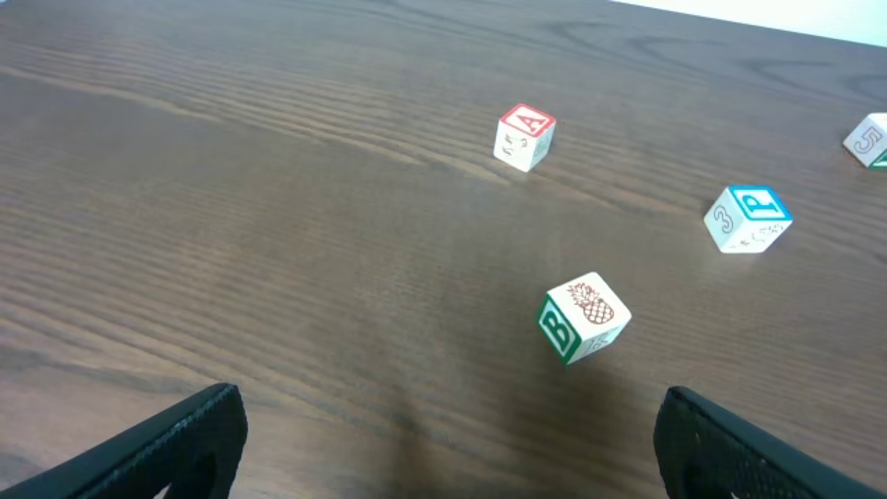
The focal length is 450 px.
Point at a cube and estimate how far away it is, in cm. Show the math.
Location: (584, 313)
Opposite edges: (548, 337), (614, 293)
Span in the image = sqrt((614 - 548)^2 + (337 - 293)^2) = 79 px
Physical span ≈ 3.9 cm
Distance from the camera = focal length * physical span / span in the image = 450 * 3.9 / 79 = 22.2 cm
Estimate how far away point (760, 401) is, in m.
0.222
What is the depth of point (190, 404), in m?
0.081
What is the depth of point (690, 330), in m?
0.245
